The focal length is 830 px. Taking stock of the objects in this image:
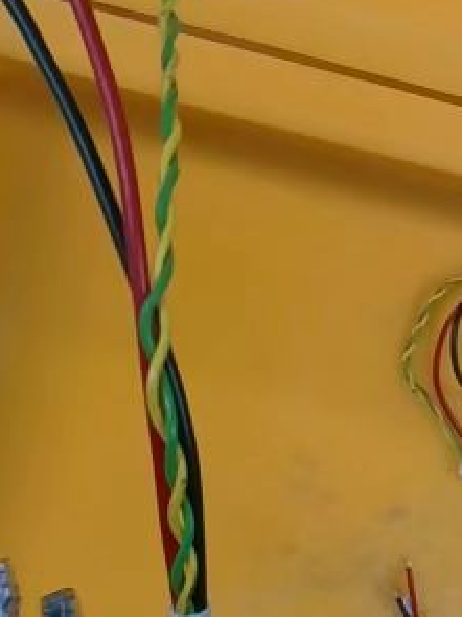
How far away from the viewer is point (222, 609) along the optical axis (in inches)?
11.47

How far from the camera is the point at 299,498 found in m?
0.282

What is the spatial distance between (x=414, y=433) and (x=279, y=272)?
71 millimetres

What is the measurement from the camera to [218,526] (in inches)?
11.17

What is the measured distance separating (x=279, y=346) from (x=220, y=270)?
31 millimetres

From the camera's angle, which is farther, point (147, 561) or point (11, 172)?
point (147, 561)

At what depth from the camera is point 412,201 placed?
0.850 feet

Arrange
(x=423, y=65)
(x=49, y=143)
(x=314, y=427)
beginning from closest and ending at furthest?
1. (x=423, y=65)
2. (x=49, y=143)
3. (x=314, y=427)

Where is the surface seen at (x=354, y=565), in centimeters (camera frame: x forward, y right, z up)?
(28.8, 4.2, -8.9)

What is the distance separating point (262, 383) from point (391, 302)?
0.049 meters

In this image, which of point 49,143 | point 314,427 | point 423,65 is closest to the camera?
point 423,65

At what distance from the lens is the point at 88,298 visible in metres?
0.265

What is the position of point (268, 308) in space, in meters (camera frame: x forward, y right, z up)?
(0.266, 0.012, 0.000)

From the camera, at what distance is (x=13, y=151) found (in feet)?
0.833

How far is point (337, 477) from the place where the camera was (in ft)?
0.918

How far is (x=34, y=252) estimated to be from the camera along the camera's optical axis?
262 millimetres

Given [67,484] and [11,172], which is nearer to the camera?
[11,172]

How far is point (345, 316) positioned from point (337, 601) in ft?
0.336

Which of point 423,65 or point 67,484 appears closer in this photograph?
point 423,65

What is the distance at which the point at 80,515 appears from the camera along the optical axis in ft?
0.928

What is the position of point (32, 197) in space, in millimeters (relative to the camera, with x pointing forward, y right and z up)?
(257, -63, 35)

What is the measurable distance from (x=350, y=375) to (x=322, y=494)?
43 millimetres

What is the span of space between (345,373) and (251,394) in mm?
31
